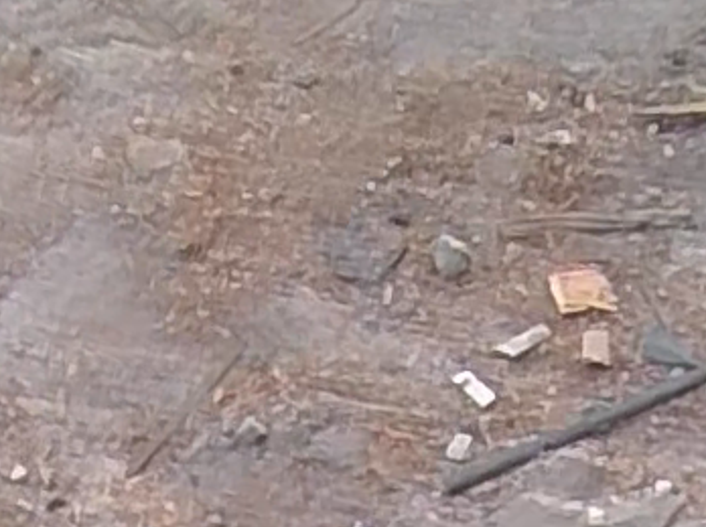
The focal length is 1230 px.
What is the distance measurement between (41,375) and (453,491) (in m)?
0.233

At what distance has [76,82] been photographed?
786 mm

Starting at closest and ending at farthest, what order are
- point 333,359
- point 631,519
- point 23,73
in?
point 631,519
point 333,359
point 23,73

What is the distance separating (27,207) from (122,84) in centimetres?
10.6

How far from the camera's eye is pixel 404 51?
812mm

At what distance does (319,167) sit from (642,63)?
0.794 ft

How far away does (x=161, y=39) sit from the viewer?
80.3 centimetres

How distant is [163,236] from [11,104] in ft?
0.486

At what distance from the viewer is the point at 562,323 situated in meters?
0.710

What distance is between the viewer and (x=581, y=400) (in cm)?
68.0

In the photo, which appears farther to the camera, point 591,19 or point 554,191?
point 591,19

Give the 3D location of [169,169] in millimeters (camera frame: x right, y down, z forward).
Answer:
(-113, -58, 755)

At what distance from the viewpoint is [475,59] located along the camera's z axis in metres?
0.828

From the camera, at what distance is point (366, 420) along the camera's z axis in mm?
662

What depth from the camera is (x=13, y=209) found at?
0.734 meters

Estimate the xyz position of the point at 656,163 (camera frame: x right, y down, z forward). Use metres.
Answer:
(0.190, -0.063, 0.781)

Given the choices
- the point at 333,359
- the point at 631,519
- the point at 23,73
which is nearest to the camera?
the point at 631,519

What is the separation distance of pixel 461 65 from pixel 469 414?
25.9 cm

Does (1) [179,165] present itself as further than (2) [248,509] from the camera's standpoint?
Yes

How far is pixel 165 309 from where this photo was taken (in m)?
0.702

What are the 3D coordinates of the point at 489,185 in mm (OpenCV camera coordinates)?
(84, -48, 760)

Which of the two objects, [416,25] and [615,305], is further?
[416,25]

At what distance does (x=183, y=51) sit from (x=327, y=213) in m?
0.154
